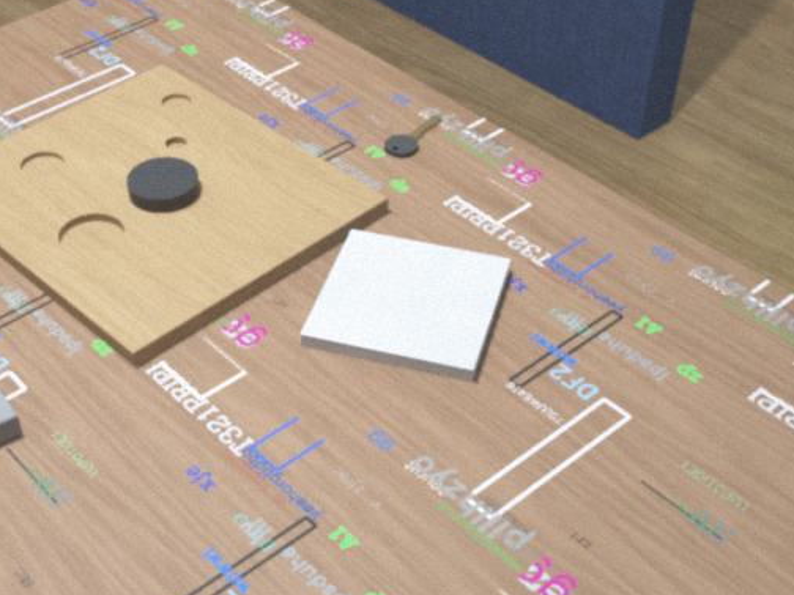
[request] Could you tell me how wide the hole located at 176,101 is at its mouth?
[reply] ~0.8 inches
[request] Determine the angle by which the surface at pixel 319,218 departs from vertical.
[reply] ~90 degrees
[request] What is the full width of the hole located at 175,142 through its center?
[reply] ~0.5 inches
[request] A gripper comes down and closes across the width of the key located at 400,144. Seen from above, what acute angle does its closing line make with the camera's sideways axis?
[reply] ~35 degrees
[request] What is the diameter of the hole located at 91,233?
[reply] ~1.5 inches
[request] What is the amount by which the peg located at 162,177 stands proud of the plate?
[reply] ~0.4 inches
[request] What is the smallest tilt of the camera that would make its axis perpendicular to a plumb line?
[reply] ~41 degrees
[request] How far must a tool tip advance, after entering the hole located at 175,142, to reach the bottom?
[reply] ~0.2 inches
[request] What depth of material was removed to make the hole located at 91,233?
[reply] ~0.2 inches
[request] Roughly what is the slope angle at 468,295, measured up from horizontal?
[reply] ~0 degrees
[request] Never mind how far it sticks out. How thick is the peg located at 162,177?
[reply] ~1.7 inches
